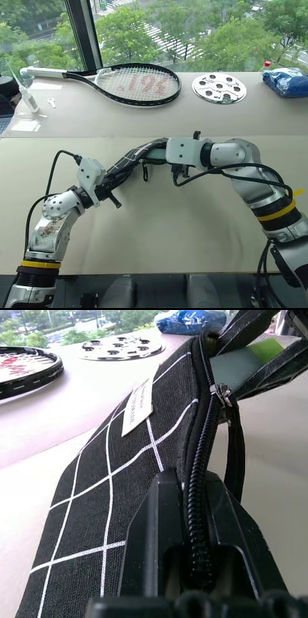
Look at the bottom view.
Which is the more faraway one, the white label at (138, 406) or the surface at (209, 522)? The white label at (138, 406)
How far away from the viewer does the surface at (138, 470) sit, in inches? About 4.8 inches
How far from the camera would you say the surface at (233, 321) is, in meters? About 0.143 meters
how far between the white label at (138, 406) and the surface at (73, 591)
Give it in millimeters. About 104 millimeters
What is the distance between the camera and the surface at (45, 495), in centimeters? About 17.7 centimeters
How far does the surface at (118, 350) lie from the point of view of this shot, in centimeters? About 49.5 centimeters
